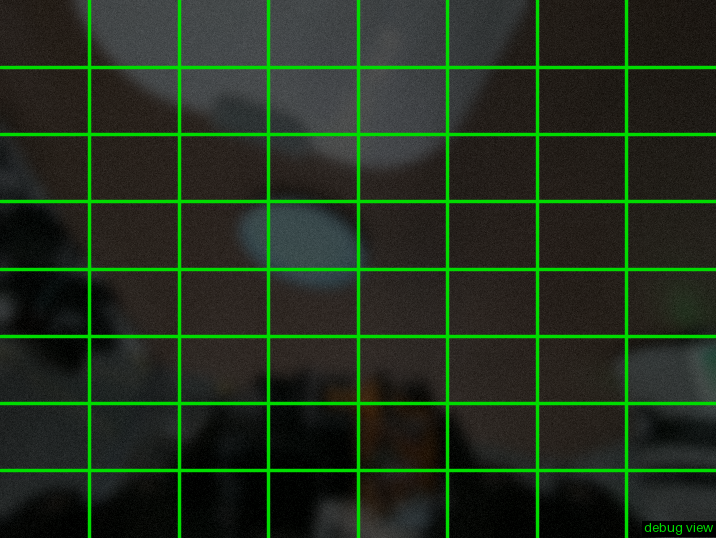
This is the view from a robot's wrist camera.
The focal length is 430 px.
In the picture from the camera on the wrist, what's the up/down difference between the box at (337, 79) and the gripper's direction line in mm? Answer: Aligning the fingers with the box at (337, 79), as seen in the wrist camera, takes a vertical move of 160 mm up.
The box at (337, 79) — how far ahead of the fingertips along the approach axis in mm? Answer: Along the tool axis, the box at (337, 79) sits beyond the tool tip by 108 mm.
